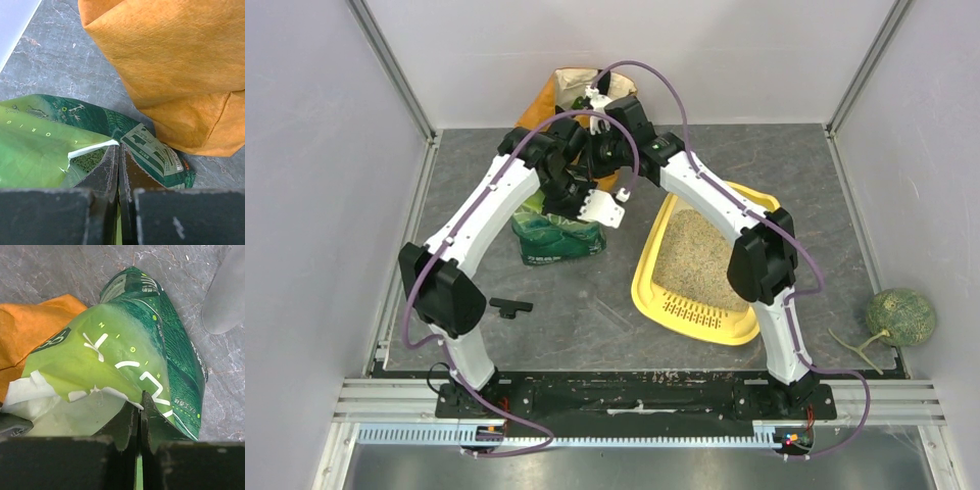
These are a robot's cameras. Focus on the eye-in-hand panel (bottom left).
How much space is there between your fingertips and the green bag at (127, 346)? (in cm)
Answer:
About 3.4 cm
